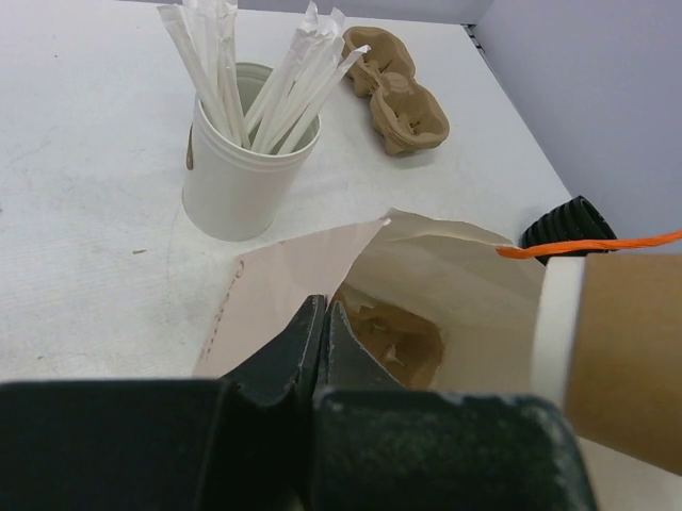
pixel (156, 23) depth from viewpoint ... 54.6 cm
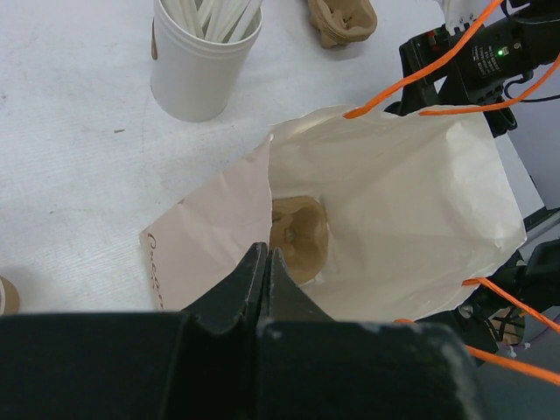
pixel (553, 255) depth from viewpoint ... 46.4 cm
